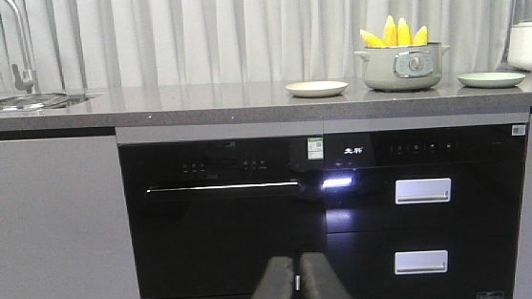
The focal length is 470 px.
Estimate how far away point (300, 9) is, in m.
1.872
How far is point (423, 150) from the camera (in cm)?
137.5
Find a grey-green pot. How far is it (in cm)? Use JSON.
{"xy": [401, 65], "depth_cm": 139.1}
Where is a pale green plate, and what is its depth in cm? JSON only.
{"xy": [490, 79], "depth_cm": 143.5}
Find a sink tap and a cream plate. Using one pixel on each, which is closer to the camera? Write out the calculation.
Sink tap: at (27, 76), depth ~ 173.9 cm
Cream plate: at (317, 89), depth ~ 140.6 cm
Compare the depths: 140.6 < 173.9
Answer: cream plate
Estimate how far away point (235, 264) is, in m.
1.450
